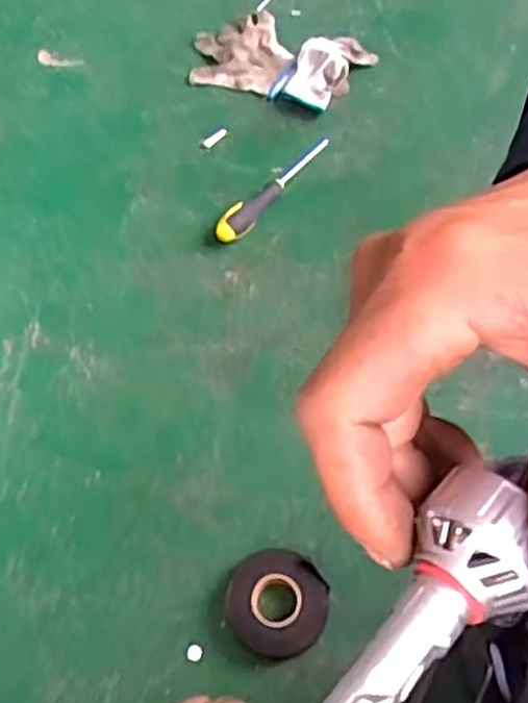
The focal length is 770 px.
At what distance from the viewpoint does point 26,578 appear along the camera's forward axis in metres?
0.744

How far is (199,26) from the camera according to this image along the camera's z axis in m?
1.117

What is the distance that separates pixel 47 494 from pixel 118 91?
565mm

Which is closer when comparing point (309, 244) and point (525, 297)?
point (525, 297)

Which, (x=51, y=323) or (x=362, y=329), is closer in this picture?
(x=362, y=329)

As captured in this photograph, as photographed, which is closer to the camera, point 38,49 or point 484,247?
point 484,247

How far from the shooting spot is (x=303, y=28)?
1049 mm

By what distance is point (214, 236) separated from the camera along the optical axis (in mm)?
922

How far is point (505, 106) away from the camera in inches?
38.12

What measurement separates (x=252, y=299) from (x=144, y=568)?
1.007 ft

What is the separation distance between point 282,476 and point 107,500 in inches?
6.92

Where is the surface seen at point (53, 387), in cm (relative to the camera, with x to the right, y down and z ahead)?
(-23.2, 4.0, 85.1)

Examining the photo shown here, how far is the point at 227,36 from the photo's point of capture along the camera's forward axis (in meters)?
1.054

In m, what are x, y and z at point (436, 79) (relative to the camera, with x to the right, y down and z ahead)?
(0.231, -0.363, 1.015)

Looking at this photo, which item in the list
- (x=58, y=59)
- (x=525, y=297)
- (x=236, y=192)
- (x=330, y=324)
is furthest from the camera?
(x=58, y=59)

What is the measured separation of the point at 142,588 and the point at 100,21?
81.0cm

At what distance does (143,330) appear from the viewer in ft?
2.882

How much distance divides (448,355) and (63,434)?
27.31 inches

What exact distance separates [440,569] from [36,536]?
0.646 metres

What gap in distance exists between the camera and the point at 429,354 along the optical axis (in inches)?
7.03

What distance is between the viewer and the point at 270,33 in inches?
41.22

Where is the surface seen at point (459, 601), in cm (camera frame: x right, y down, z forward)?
(4.5, 5.8, 18.5)

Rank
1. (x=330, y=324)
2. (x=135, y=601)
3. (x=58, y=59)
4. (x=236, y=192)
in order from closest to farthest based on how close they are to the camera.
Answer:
(x=135, y=601) < (x=330, y=324) < (x=236, y=192) < (x=58, y=59)
